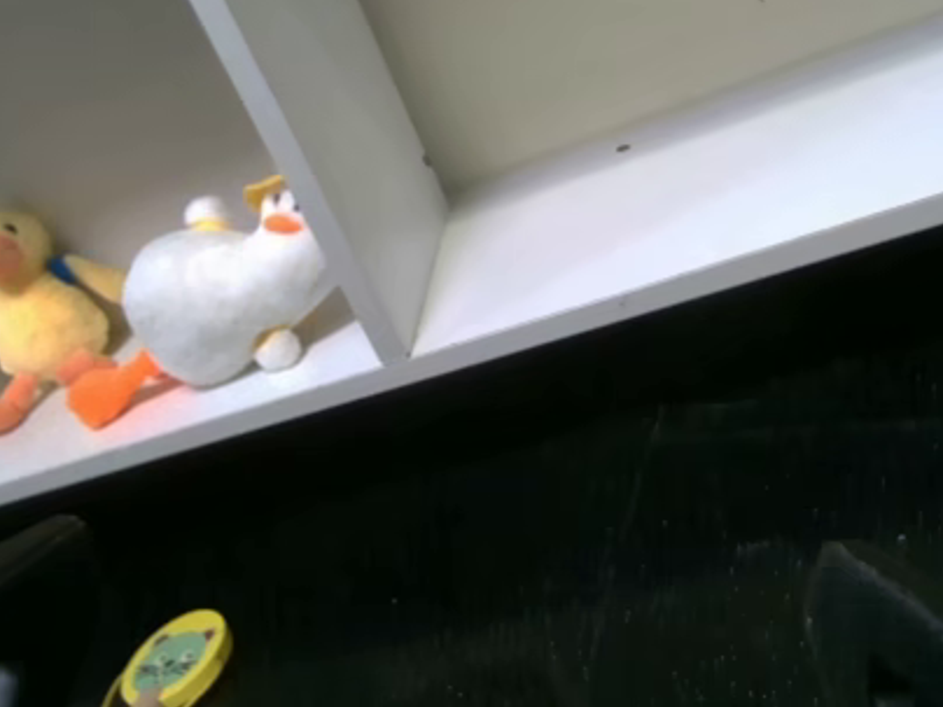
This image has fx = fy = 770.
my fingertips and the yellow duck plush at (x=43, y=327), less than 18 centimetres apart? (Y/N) N
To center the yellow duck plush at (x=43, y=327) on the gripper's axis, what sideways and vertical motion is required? 25.8 centimetres to the left / 15.5 centimetres down
